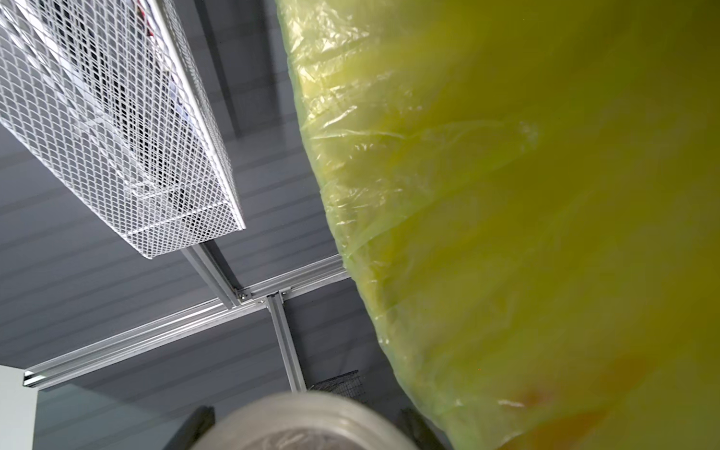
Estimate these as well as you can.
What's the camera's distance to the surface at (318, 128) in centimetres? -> 16.8 cm or so.
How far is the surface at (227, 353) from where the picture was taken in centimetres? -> Maybe 66.2 cm.
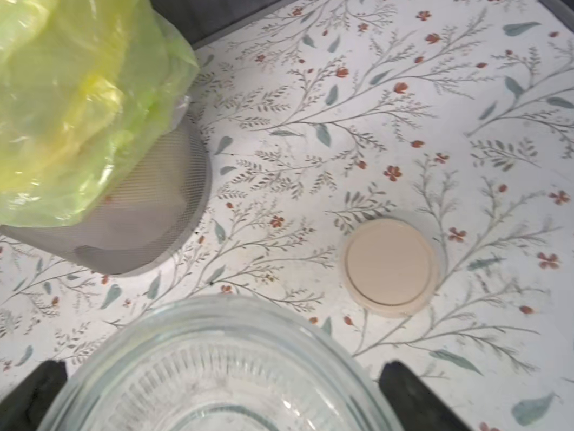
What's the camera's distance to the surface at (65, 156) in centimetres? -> 22.0 cm or so.
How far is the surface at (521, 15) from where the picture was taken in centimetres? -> Maybe 42.9 cm.
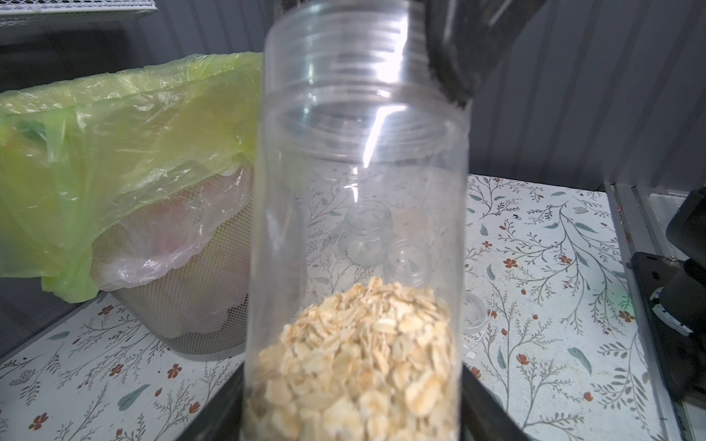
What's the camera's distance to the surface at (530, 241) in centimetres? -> 43.5 cm or so.
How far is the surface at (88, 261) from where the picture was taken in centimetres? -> Maybe 18.9 cm.
